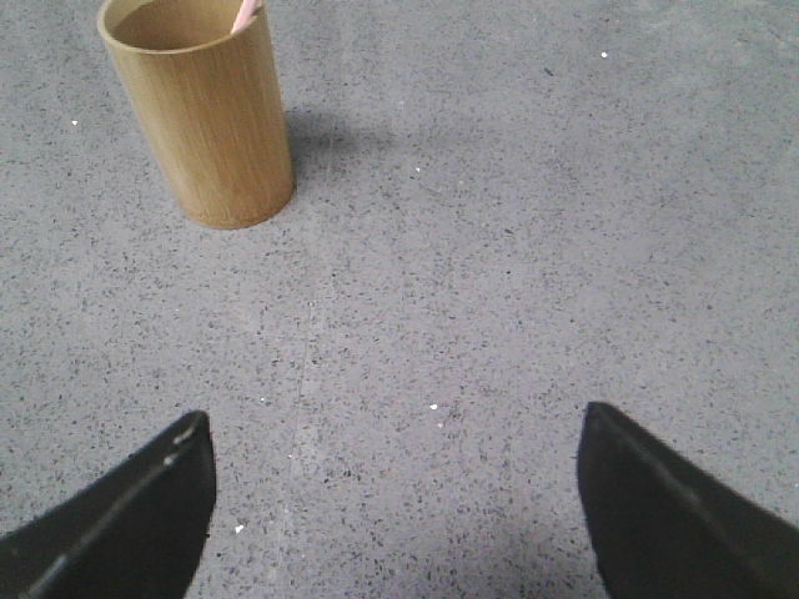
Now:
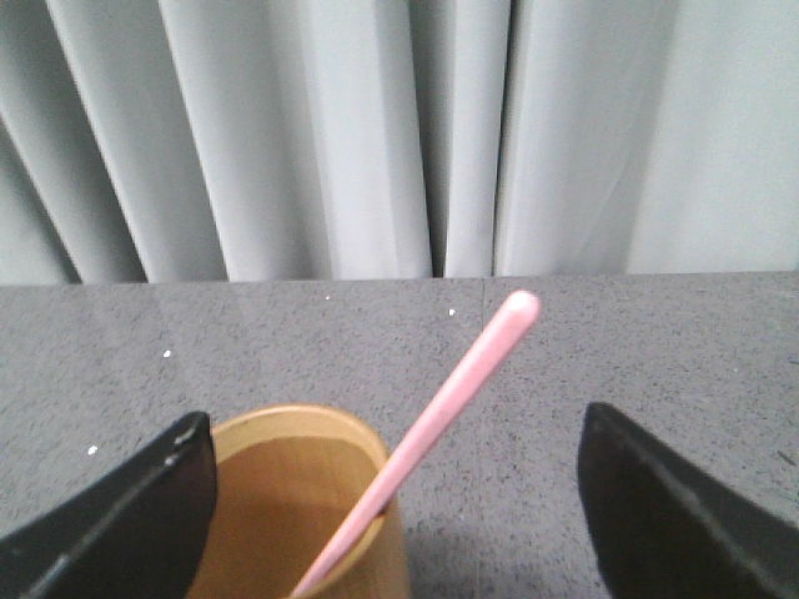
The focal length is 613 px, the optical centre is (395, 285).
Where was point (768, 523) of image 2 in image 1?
on the gripper
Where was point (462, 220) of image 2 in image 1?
out of view
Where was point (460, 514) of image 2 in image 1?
[322, 105]
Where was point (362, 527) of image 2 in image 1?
[241, 25]
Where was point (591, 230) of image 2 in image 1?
out of view
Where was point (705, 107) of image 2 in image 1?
out of view
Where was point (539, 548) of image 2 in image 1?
[375, 122]
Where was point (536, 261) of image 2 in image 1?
out of view
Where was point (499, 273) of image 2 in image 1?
out of view
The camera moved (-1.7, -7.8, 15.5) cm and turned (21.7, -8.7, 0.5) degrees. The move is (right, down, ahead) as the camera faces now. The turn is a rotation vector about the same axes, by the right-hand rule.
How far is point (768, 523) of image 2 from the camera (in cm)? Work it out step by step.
Match in image 1: it moves with the camera, so can't triangulate
Estimated depth ≈ 7.5 cm
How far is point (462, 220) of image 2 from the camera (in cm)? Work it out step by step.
Match in image 1: out of view, so can't triangulate
Estimated depth ≈ 51.0 cm
